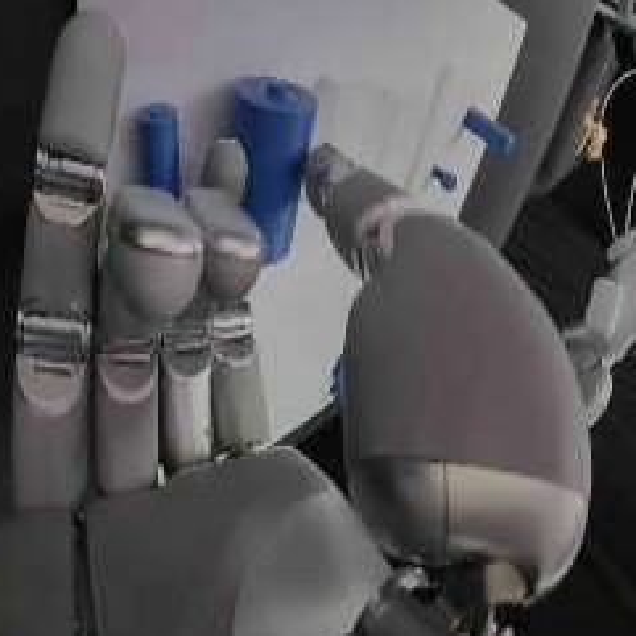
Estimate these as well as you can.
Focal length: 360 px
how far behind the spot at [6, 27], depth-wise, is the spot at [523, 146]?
42.1 centimetres
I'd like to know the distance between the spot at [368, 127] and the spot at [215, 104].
9.7 centimetres
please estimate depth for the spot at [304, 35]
13.0 centimetres
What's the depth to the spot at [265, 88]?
12.0 centimetres
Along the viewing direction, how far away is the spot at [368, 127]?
18.7 centimetres
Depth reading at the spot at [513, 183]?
53.9 centimetres
